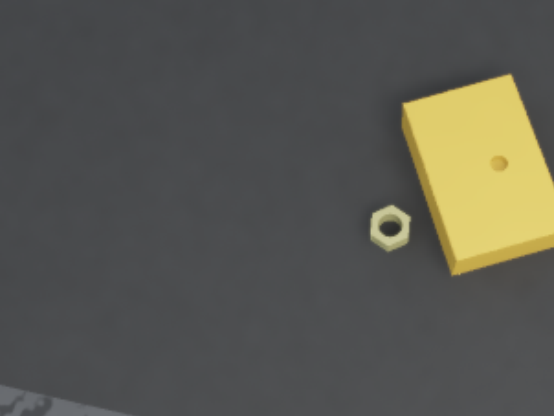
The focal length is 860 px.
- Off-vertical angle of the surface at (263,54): 90 degrees
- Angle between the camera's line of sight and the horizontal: 68 degrees
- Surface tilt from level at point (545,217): 0 degrees
